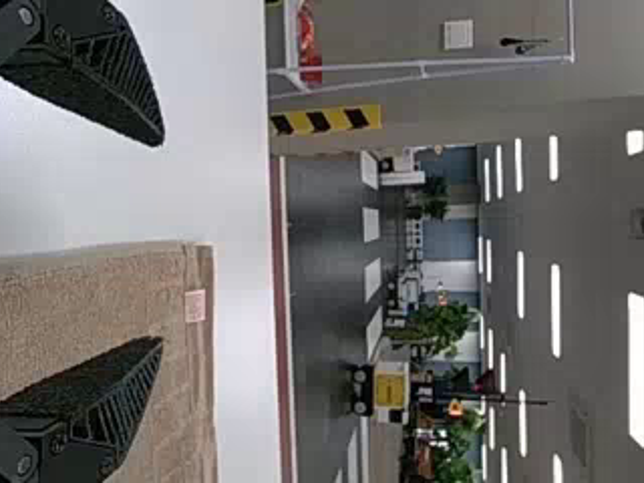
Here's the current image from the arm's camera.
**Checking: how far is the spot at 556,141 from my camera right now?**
Close to 18.8 ft.

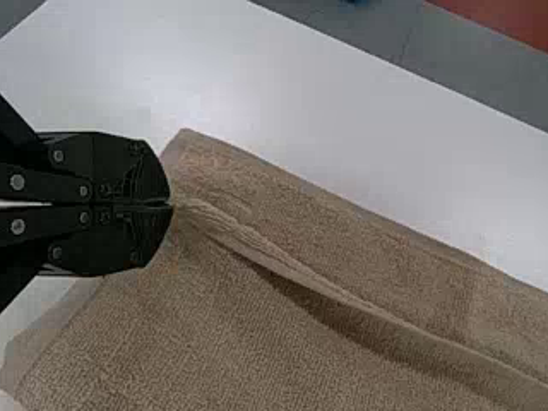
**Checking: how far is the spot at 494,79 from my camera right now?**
Close to 5.0 ft.

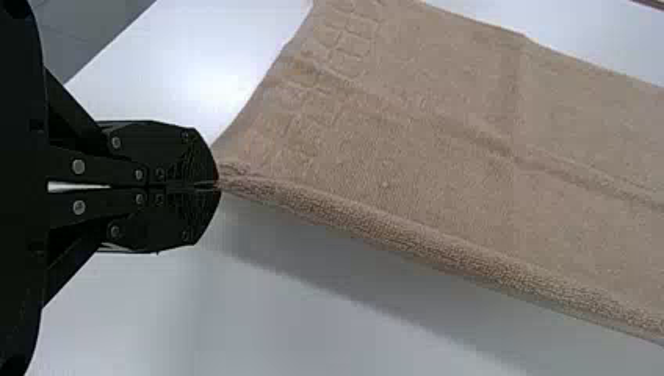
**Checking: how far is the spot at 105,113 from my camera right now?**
Close to 0.8 ft.

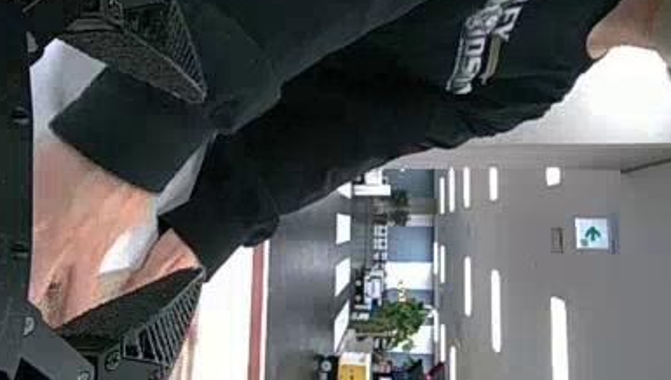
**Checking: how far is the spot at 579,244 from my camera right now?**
Close to 9.1 ft.

